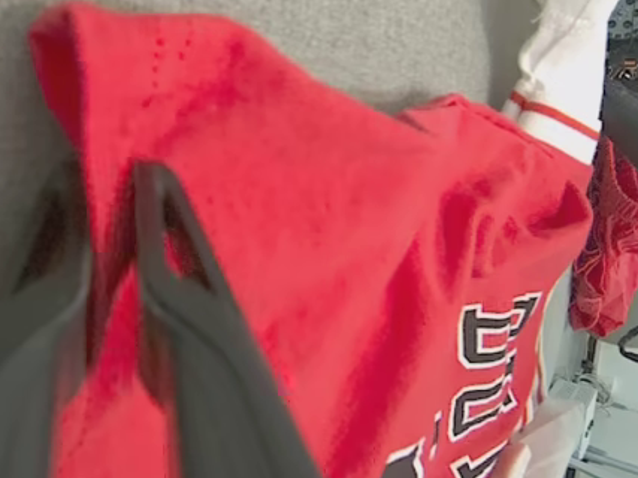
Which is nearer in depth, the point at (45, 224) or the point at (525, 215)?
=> the point at (45, 224)
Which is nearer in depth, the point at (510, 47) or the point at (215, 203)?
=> the point at (215, 203)
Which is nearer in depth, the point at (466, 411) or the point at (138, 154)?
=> the point at (138, 154)
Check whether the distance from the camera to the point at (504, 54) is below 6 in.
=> no
